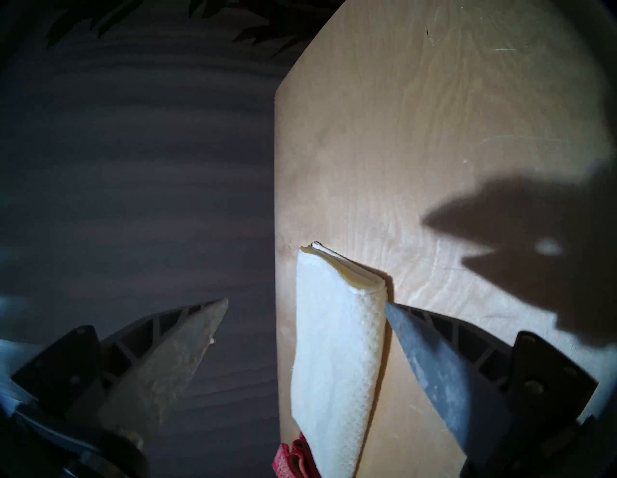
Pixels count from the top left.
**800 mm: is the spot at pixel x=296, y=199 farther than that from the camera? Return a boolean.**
False

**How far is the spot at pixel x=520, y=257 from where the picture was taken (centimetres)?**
The camera is 11.0 cm from the spot at pixel x=520, y=257.

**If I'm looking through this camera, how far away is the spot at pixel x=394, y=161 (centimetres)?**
Roughly 19.4 cm.

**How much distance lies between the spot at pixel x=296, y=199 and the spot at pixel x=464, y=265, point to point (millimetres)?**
~299 mm

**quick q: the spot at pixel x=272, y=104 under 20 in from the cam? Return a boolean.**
False

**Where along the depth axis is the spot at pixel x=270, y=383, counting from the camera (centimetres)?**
118.3 cm.

